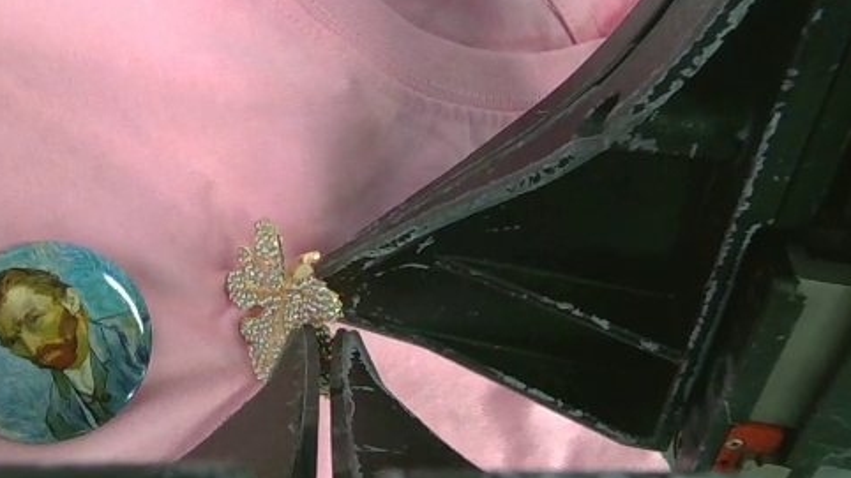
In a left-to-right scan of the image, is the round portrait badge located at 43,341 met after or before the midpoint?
before
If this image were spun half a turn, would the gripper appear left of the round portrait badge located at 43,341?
yes
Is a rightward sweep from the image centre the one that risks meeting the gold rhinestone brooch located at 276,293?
no
